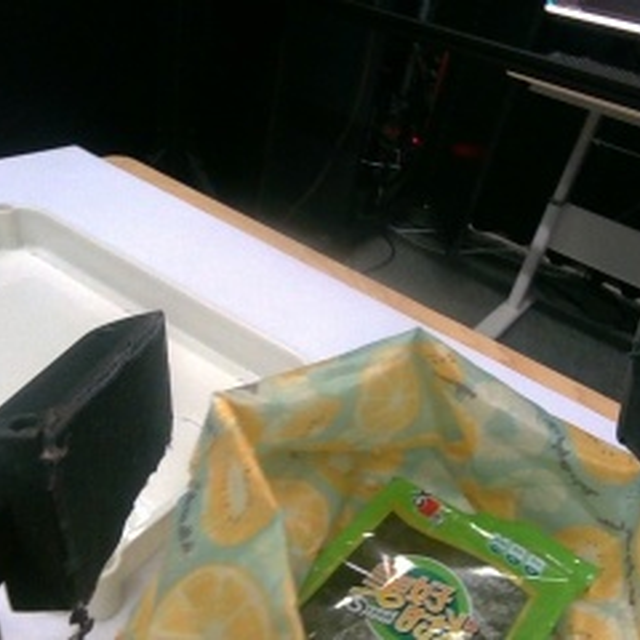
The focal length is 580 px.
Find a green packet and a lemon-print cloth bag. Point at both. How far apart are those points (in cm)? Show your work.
Green packet: pixel (430, 572), depth ≈ 28.4 cm
Lemon-print cloth bag: pixel (388, 412), depth ≈ 27.7 cm
Difference across the image ≈ 8.3 cm
Depth difference = 28.4 - 27.7 = 0.7 cm
Distance = √(difference across the image² + depth difference²) = √(8.3² + 0.7²) = 8.3 cm
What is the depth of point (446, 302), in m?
1.782
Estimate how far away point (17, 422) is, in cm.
6.1
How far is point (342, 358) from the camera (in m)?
0.265
